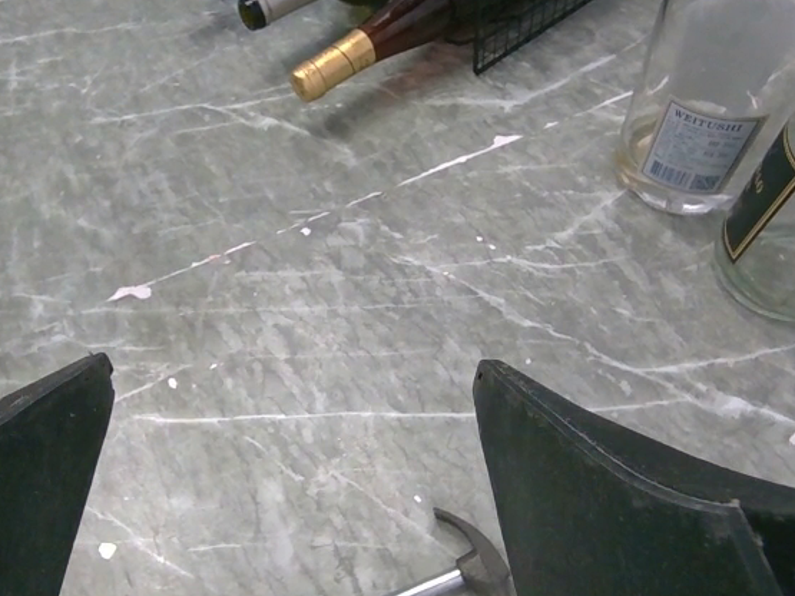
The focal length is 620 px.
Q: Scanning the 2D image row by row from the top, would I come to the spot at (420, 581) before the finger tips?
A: No.
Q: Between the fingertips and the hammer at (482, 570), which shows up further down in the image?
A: In the image, the hammer at (482, 570) appears further down.
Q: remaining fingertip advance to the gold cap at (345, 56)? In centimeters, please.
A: Something like 35.6 centimeters.
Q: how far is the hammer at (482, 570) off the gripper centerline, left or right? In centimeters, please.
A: 9.0 centimeters to the right, roughly.
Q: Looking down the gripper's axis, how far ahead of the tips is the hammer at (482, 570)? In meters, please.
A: 0.013 meters forward.
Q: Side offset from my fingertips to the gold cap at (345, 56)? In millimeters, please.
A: That's 29 millimeters to the right.
